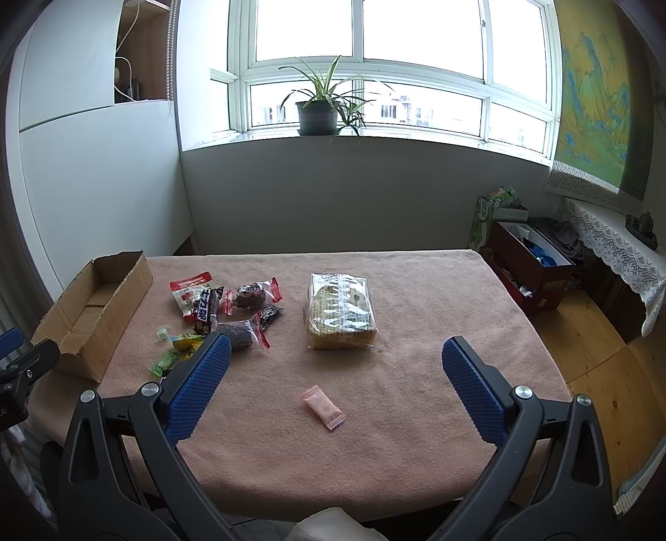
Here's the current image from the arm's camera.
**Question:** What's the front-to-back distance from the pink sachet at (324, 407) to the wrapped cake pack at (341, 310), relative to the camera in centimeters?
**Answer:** About 8.0 cm

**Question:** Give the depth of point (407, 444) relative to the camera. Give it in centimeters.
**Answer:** About 18.7 cm

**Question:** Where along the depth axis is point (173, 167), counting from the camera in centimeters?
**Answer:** About 70.1 cm

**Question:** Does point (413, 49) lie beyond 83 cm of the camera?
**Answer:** Yes

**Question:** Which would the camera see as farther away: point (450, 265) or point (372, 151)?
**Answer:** Point (372, 151)

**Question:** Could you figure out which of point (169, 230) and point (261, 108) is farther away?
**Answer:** Point (261, 108)

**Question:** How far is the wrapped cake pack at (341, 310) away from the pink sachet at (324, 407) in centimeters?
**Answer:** About 11.8 cm

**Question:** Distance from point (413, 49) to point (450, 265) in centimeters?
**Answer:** About 150.4 cm

